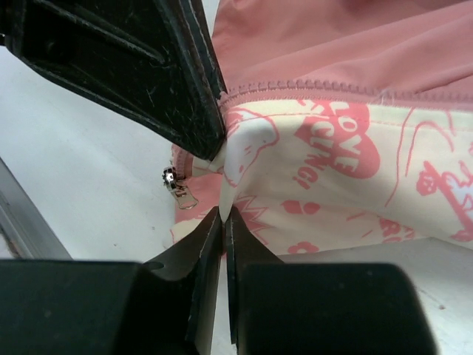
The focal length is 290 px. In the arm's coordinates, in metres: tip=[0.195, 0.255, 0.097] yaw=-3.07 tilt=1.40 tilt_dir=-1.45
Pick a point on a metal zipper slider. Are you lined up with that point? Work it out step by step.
Metal zipper slider: pixel (177, 189)
Spot straight below the gripper: (257, 253)
Offset right in the picture ~ -0.058 m
Offset up in the picture ~ 0.048 m
Picture right, in the arm's axes = (cos(yaw), sin(yaw)) = (cos(-3.07), sin(-3.07)) = (-0.997, -0.072)
Picture up, in the arm's axes = (-sin(yaw), cos(yaw)) = (0.072, -0.997)
Move = offset right * picture right + offset up * picture up = -0.058 * (-0.997, -0.072) + 0.048 * (0.072, -0.997) = (0.061, -0.044) m
New position = tip + move = (0.195, 0.255) + (0.061, -0.044) = (0.256, 0.211) m
Length of the move = sqrt(0.061**2 + (-0.044)**2) = 0.075 m
Lined up (within 0.02 m)? 0.075 >= 0.02, so no
